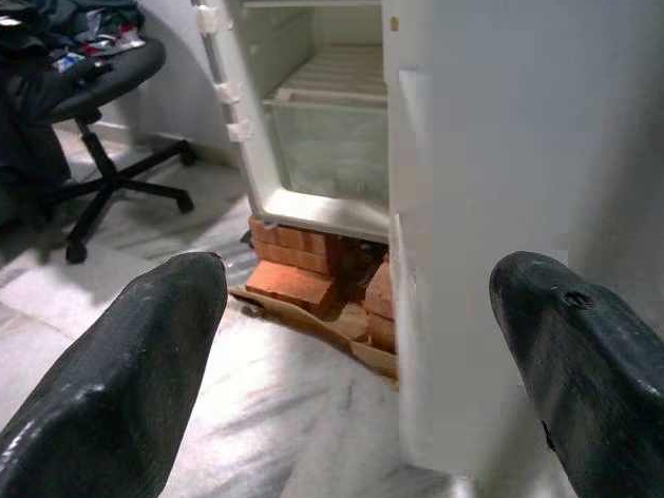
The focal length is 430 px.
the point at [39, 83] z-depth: 992mm
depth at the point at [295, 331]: 1008mm
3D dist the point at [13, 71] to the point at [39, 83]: 50mm
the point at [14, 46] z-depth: 962mm
